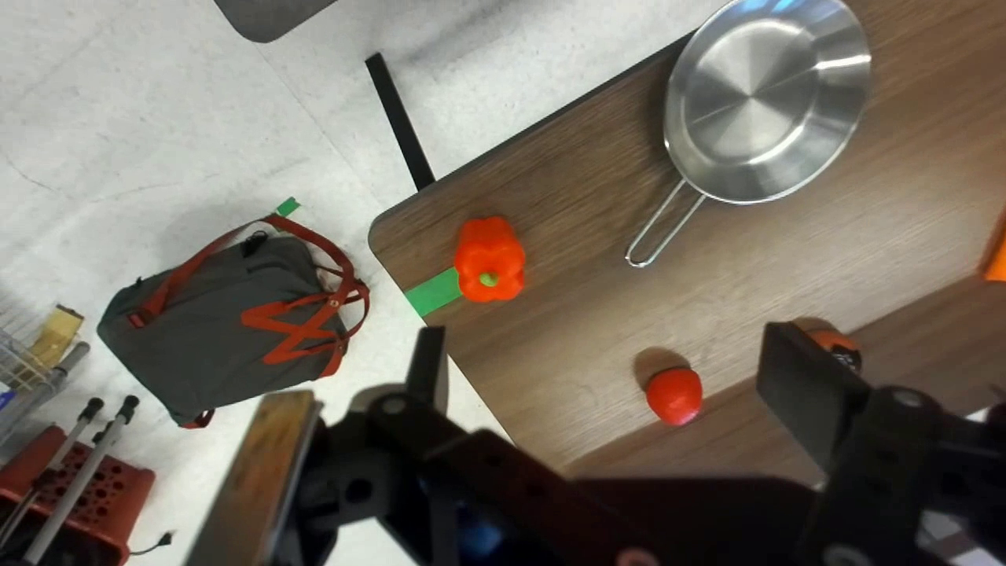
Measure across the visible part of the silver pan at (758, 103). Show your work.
Actual size ~ 12.3 cm
Edges: (664, 115), (836, 157)
Size in pixels = sqrt((836 - 664)**2 + (157 - 115)**2) = 177 px
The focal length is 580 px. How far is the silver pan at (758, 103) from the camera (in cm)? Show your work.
Depth = focal length * actual size / size in pixels = 580 * 12.3 / 177 = 40.3 cm
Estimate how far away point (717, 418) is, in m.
0.514
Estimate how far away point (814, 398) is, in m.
0.134
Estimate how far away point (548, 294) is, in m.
0.444
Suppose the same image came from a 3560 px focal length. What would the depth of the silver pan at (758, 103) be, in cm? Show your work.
Depth = focal length * actual size / size in pixels = 3560 * 12.3 / 177 = 247.4 cm
